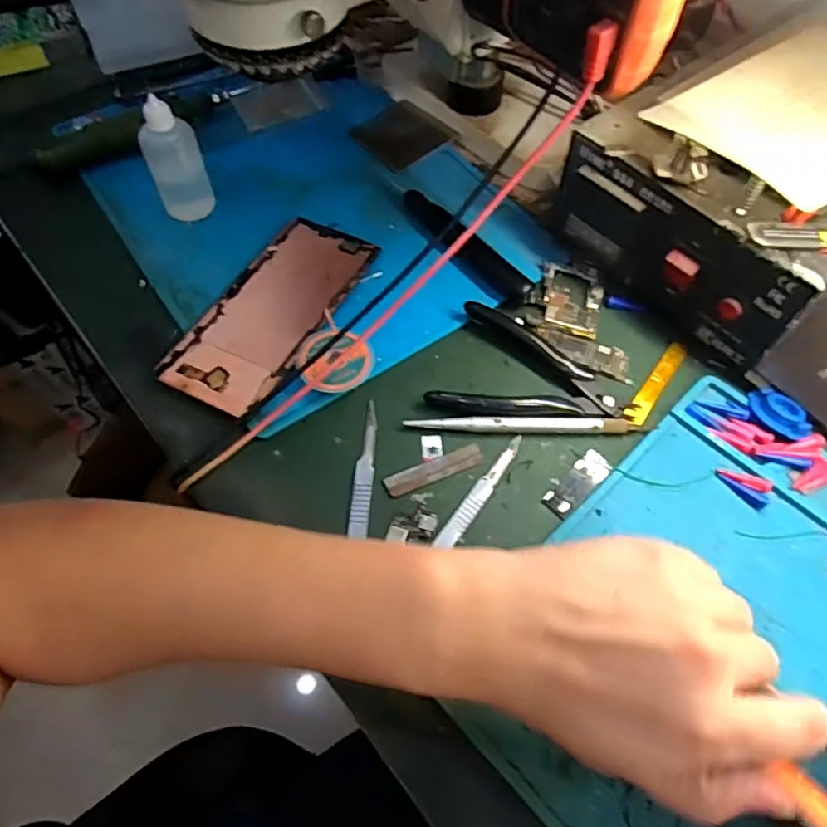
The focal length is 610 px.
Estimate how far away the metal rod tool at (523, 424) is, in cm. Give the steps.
Opposite edges: (403, 424), (640, 426)
Physical size across the view ≈ 13.7 cm
Size in pixels = sqrt((640 - 403)^2 + (426 - 424)^2) = 237 px
Depth = focal length * physical size / size in pixels = 610 * 13.7 / 237 = 35.3 cm
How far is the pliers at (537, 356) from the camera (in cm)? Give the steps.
Opposite edges: (424, 394), (621, 417)
Physical size across the view ≈ 11.9 cm
Size in pixels = sqrt((621 - 424)^2 + (417 - 394)^2) = 198 px
Depth = focal length * physical size / size in pixels = 610 * 11.9 / 198 = 36.7 cm
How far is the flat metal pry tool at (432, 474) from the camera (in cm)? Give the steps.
Opposite edges: (385, 491), (480, 452)
Physical size across the view ≈ 5.7 cm
Size in pixels = sqrt((480 - 385)^2 + (491 - 452)^2) = 103 px
Depth = focal length * physical size / size in pixels = 610 * 5.7 / 103 = 33.8 cm
